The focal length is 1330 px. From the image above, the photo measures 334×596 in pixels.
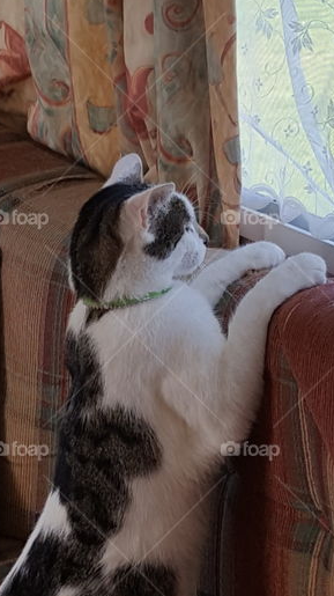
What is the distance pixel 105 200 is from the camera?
1715mm

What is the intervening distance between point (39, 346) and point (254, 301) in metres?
0.51

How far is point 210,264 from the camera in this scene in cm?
177

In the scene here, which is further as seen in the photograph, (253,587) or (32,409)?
(32,409)

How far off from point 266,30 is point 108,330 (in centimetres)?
48

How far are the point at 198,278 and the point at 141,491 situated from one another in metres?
0.29

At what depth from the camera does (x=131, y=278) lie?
168 centimetres

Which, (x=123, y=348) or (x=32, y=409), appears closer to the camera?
(x=123, y=348)

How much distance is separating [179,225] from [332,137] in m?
0.23

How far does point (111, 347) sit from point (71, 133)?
68 cm

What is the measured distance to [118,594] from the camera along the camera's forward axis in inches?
64.7

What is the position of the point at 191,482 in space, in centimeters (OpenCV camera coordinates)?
(3, 23, 167)

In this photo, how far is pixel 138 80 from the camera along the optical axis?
1.98m

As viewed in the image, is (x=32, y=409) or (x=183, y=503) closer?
(x=183, y=503)

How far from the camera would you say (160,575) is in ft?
5.47

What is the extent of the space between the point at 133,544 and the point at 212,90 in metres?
0.64

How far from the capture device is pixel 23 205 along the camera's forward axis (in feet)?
7.02

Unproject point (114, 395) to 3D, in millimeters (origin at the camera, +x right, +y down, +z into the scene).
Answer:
(-65, 122, 1670)

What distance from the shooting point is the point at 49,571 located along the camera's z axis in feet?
5.49

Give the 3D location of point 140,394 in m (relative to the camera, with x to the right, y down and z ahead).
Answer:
(-0.03, 0.12, 1.66)

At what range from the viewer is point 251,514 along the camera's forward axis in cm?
172
